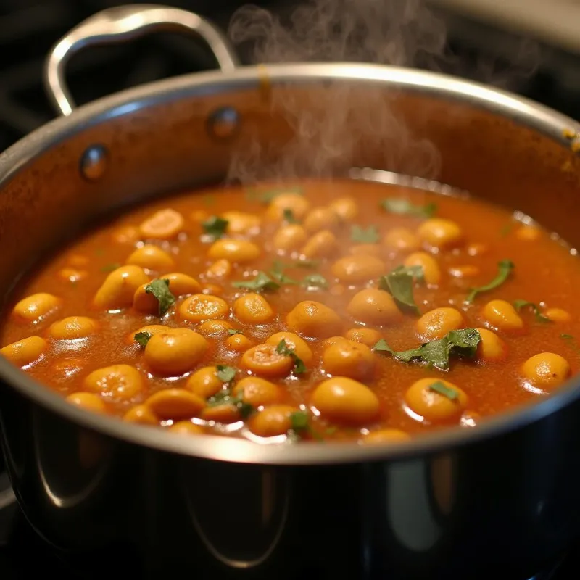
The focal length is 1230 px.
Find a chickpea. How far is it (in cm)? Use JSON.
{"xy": [346, 402], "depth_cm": 34.0}
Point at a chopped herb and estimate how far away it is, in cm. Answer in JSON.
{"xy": [438, 349], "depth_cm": 37.3}
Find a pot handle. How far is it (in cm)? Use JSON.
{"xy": [124, 32], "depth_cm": 43.5}
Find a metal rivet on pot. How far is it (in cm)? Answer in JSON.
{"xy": [93, 162], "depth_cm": 43.8}
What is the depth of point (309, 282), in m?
0.408
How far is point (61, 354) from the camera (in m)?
0.377
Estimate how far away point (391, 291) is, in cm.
39.6
